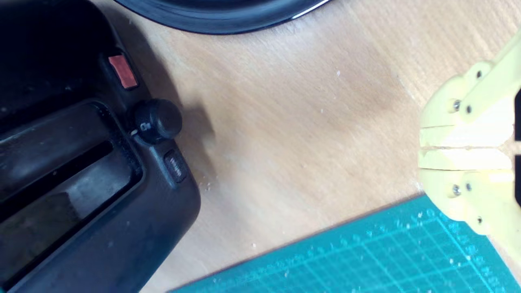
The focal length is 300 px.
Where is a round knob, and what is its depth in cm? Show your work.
Pixel: (158, 119)
Endpoints: (136, 126), (180, 113)
Size in pixels = sqrt((180 - 136)^2 + (126 - 113)^2) = 46 px
Real size ≈ 3.6 cm
Depth = focal length * real size / size in pixels = 300 * 3.6 / 46 = 23.5 cm
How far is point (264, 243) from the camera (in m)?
0.352
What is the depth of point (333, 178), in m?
0.281
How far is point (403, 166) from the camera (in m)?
0.252
